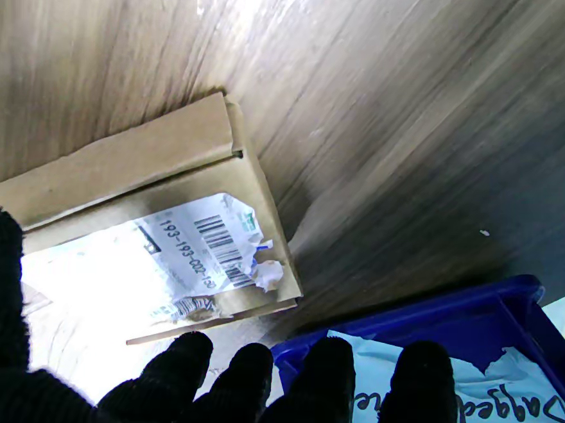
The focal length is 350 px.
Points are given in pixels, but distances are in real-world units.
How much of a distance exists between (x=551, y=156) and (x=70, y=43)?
20.9cm

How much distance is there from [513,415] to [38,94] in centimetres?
28.3

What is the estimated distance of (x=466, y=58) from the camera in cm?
13.8

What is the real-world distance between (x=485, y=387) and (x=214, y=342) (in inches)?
6.88

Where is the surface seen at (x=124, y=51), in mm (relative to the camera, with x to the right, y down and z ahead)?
(-49, -50, 102)

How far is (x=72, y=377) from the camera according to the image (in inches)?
11.07

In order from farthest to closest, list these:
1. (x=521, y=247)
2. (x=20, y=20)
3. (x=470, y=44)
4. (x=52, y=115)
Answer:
(x=521, y=247), (x=470, y=44), (x=52, y=115), (x=20, y=20)

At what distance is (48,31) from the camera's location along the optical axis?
9.2 centimetres

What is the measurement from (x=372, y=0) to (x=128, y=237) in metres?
0.108

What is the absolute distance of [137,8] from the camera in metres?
0.095

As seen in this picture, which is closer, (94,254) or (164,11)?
(164,11)

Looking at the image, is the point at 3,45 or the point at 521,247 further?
the point at 521,247

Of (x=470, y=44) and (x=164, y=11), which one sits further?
(x=470, y=44)

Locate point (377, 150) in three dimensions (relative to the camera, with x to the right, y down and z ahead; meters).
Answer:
(0.039, -0.026, 0.161)

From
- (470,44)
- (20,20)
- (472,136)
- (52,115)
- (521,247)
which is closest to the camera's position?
(20,20)

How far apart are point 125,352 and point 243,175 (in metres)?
0.225

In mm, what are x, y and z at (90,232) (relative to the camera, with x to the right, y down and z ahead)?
(-65, 7, 109)

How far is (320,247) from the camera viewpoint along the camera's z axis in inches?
8.01

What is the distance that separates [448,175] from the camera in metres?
0.182

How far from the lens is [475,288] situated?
0.258 m

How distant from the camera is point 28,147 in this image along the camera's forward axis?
4.55 inches

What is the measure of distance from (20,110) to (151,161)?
1.97 inches

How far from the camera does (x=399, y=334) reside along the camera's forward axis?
0.261 m
